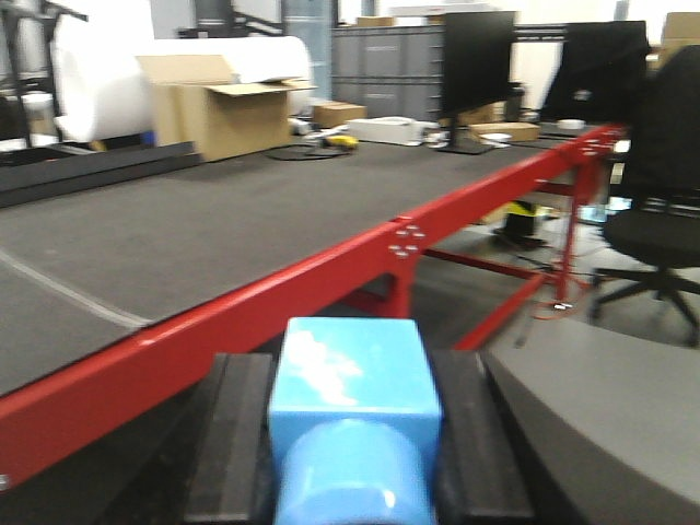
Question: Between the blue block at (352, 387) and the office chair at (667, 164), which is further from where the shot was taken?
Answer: The office chair is further away.

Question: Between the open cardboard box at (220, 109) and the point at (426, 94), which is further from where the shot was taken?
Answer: The point at (426, 94) is further away.

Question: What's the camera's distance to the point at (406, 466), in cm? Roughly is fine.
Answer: The camera is 9 centimetres from the point at (406, 466).

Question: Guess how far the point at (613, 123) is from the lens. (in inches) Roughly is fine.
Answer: Depth: 96 inches.

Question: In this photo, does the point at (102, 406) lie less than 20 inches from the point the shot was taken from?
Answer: no

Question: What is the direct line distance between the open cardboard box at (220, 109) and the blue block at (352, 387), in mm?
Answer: I'd say 1733 millimetres.

